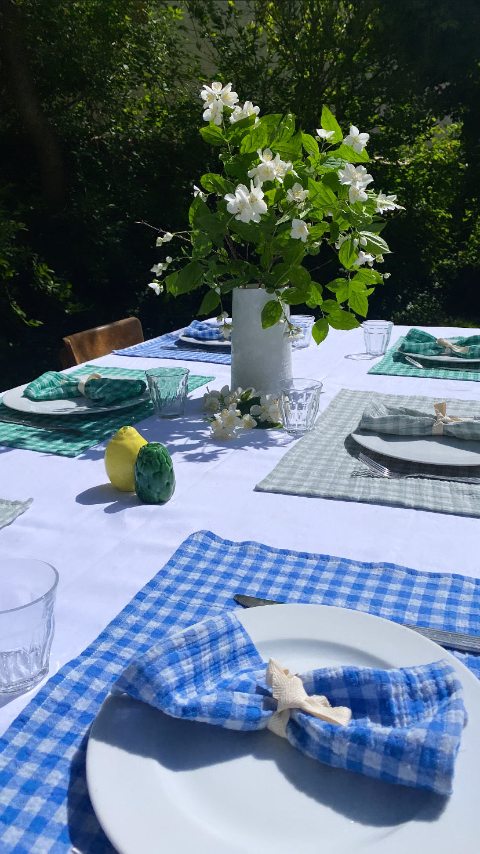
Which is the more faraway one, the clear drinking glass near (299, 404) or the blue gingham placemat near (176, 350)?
The blue gingham placemat

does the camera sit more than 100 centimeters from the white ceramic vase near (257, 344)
Yes

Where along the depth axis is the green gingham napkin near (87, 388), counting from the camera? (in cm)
175.0 centimeters

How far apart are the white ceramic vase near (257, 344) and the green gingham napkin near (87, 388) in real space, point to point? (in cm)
31.7 centimeters

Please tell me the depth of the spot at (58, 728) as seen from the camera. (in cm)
98.6 centimeters

